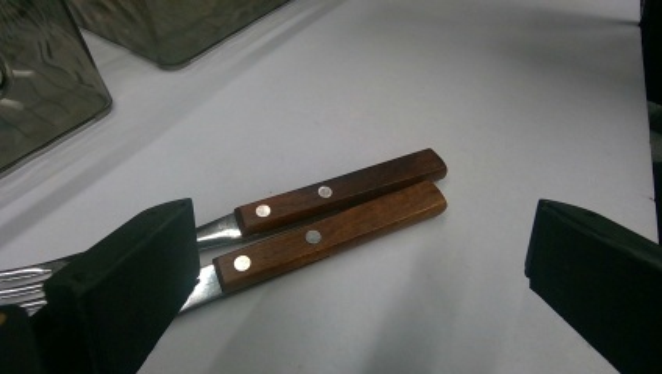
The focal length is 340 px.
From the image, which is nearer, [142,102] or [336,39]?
[142,102]

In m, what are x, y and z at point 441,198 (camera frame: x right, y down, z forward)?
(0.049, 0.005, 0.150)

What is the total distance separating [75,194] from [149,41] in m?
0.095

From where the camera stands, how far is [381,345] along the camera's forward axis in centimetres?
12.0

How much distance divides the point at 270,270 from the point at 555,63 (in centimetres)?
26.5

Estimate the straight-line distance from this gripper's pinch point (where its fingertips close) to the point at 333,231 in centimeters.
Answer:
2.4

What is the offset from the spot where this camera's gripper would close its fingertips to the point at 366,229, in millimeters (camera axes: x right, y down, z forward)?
(4, 10, 23)

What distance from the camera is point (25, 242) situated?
12.8 cm

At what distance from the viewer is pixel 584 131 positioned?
20.9 centimetres

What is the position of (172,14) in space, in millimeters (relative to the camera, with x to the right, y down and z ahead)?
(-84, -92, 178)

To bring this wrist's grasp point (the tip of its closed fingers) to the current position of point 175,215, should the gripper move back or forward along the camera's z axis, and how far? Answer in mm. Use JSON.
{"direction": "back", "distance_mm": 39}

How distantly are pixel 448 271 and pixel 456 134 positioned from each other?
0.285ft

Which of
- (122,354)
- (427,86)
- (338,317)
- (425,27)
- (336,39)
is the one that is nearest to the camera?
(122,354)

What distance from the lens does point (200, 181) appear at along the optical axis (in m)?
0.154

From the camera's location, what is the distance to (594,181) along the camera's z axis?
18.3 cm

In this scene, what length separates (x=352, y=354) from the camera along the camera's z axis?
0.384ft

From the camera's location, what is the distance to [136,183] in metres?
0.150

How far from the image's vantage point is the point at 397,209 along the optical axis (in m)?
0.144

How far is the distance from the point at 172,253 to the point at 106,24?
0.628 feet

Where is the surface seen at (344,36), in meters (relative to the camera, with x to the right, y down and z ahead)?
(0.009, -0.109, 0.244)

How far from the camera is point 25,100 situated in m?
0.137

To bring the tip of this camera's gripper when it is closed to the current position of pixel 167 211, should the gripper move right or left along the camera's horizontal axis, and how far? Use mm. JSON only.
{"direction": "left", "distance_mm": 47}

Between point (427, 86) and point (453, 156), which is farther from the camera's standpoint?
point (427, 86)

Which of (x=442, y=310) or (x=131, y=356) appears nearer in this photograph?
(x=131, y=356)

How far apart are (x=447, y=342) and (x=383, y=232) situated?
4.7 centimetres

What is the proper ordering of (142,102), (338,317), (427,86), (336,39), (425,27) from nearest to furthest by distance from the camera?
(338,317)
(142,102)
(427,86)
(336,39)
(425,27)

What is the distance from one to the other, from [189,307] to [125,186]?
0.066 m
